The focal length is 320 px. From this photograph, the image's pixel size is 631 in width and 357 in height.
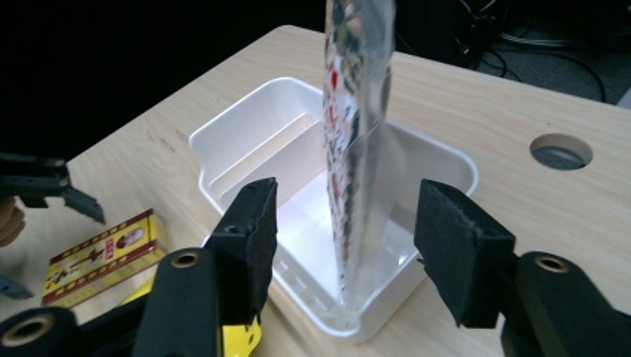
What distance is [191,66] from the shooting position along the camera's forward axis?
112.0 cm

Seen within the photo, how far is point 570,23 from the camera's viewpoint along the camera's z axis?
4.363 ft

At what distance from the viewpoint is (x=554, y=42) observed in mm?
1416

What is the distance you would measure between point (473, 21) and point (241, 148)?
1.448 metres

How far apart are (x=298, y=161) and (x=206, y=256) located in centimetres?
26.7

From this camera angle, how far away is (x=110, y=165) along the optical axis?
0.485 m

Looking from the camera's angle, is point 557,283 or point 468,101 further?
point 468,101

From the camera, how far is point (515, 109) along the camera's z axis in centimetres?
35.6

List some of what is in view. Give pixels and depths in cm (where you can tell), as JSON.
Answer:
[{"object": "tray", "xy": [246, 134], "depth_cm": 34.3}, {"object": "bag", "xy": [357, 112]}]

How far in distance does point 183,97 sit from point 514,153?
0.509 meters

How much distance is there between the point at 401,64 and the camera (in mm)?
466

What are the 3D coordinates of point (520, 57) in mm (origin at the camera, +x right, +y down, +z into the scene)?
(932, -553, 1462)

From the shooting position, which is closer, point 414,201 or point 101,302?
point 414,201

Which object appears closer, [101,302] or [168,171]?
[101,302]

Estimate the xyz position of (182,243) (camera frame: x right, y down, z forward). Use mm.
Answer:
(-145, 70, 351)

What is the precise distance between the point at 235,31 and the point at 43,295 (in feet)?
3.527

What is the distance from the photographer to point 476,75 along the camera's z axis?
1.345 ft

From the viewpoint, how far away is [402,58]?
475 millimetres
